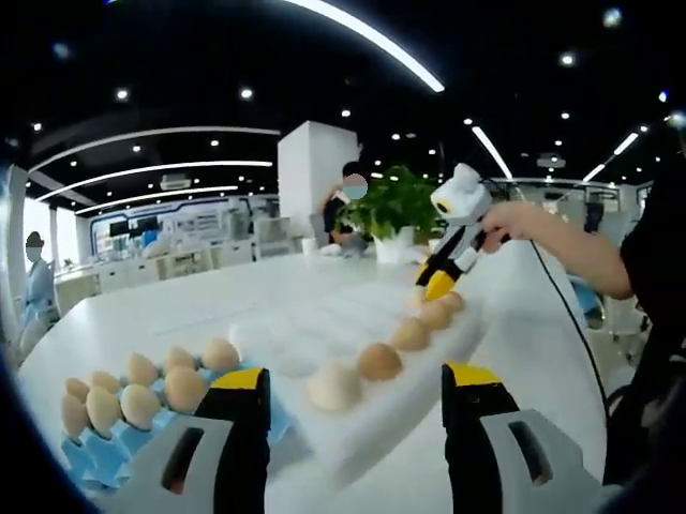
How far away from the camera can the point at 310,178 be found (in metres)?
3.29

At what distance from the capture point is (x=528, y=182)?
157.60 inches

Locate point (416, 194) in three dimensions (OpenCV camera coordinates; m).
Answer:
(0.214, -0.222, 0.697)

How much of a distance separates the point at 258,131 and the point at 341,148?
63.04 inches

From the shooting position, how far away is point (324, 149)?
3.40 metres

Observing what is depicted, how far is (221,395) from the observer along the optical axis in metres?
0.07

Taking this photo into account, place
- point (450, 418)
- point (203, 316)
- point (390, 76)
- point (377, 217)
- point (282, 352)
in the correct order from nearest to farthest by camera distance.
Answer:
1. point (450, 418)
2. point (282, 352)
3. point (203, 316)
4. point (377, 217)
5. point (390, 76)

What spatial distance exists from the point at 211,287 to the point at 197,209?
19.476 ft

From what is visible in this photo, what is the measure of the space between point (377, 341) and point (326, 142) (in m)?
3.82

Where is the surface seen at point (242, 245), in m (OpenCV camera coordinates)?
(-1.319, -0.205, 2.562)

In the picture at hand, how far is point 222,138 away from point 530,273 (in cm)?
489.2

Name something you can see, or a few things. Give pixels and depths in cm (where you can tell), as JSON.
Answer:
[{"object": "blue tray", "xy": [102, 450]}, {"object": "desk", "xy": [160, 306], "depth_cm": 42.9}, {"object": "white tray", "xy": [322, 321], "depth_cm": 30.0}]

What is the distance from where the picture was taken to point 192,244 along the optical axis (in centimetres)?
261.1

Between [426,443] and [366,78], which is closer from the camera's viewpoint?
[426,443]

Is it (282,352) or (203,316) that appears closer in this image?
(282,352)

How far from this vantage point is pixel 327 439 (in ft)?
0.37

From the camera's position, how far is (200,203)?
501.3 cm

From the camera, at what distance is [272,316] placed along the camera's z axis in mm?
317
